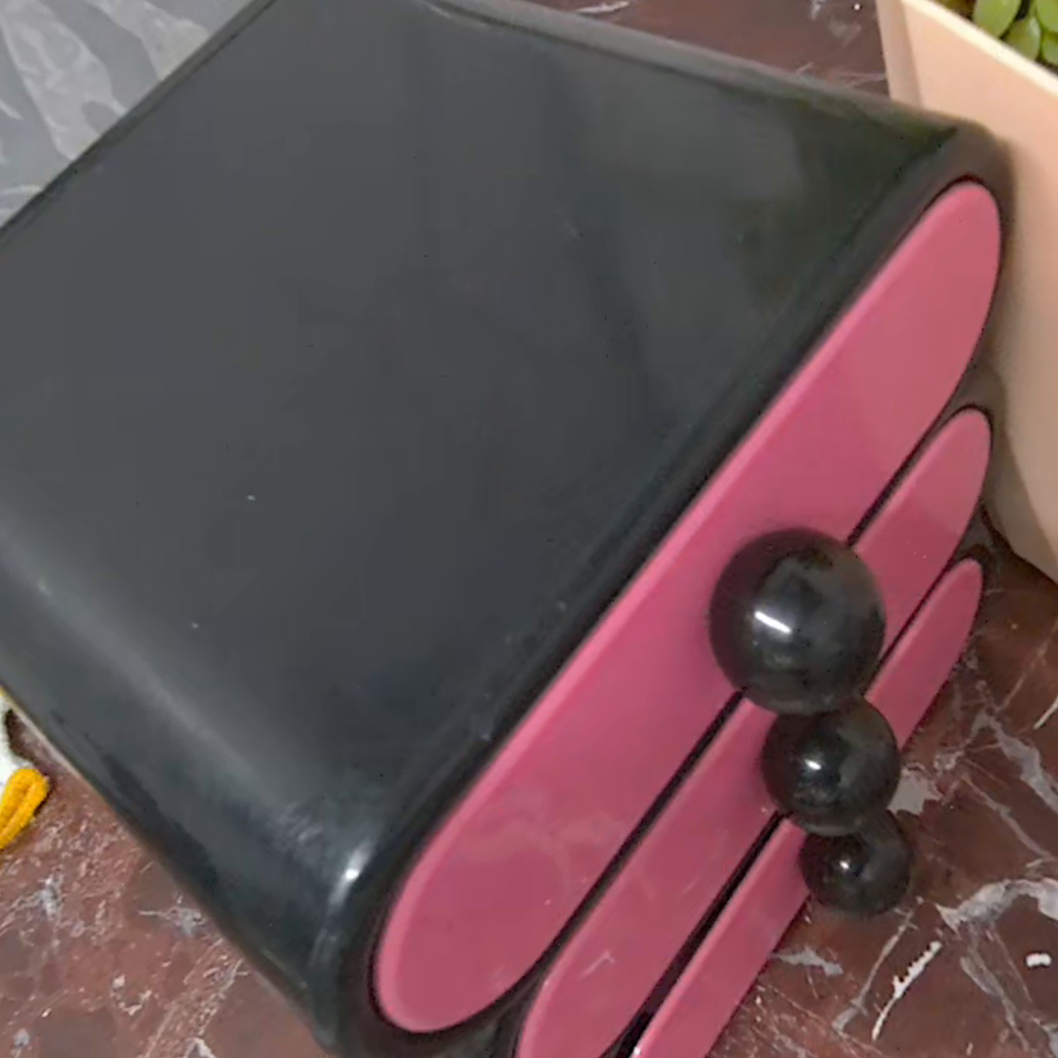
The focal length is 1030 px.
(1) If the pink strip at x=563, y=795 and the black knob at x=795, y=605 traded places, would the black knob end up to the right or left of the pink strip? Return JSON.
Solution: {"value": "left"}
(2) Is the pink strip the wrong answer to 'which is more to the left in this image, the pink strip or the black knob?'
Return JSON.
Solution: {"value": "no"}
